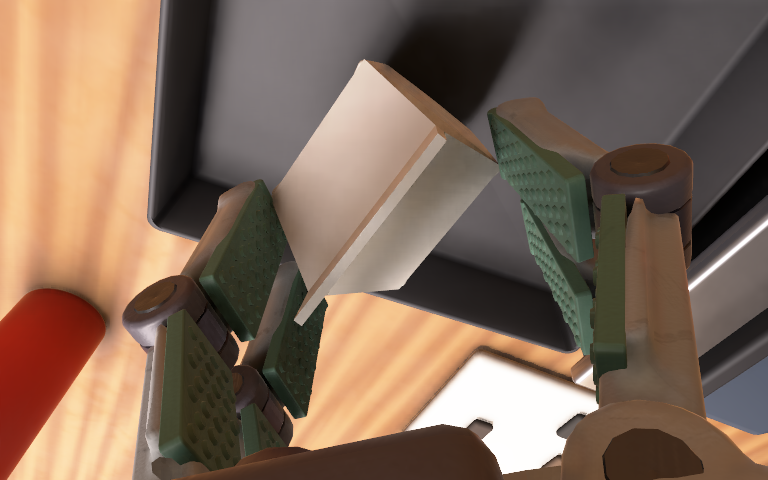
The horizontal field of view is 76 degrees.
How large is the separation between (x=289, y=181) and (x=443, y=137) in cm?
6.3

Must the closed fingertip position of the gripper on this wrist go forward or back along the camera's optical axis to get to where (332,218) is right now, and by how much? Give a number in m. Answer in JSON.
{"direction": "back", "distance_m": 0.019}

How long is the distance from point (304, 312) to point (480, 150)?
0.223 feet

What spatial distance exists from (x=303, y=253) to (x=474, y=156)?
0.048m

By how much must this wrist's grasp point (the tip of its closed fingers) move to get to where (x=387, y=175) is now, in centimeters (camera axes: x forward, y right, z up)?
(-2.9, -0.5, 1.5)

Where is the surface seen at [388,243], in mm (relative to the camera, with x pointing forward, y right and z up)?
(121, 1, -1)

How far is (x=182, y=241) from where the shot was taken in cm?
29.1

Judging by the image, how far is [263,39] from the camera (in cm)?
21.3

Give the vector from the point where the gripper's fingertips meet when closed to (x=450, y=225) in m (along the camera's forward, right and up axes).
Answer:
(0.006, 0.013, 0.005)

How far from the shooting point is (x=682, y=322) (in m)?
0.063

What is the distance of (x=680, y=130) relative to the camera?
0.224m

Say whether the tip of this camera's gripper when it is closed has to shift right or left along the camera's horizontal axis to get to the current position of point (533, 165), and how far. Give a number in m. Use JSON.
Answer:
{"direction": "right", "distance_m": 0.026}

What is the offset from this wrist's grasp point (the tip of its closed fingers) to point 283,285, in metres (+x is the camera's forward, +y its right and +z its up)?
(0.010, -0.036, -0.013)

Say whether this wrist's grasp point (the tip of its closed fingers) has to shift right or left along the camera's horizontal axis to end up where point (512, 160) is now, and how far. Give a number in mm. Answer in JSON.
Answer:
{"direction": "right", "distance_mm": 26}

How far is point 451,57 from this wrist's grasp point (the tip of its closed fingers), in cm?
11.3

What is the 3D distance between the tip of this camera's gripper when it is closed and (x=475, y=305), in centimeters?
13.1

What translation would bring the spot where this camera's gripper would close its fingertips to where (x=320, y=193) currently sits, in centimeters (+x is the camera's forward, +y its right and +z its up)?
(-1.2, -2.2, 1.2)

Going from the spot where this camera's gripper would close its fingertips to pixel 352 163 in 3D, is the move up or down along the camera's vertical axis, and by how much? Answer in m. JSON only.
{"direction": "up", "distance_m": 0.019}

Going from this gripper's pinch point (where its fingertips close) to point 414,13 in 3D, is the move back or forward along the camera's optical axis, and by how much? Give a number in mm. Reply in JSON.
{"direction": "forward", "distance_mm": 66}

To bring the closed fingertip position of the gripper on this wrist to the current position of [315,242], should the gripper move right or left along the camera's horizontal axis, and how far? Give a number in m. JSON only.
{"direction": "left", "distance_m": 0.023}
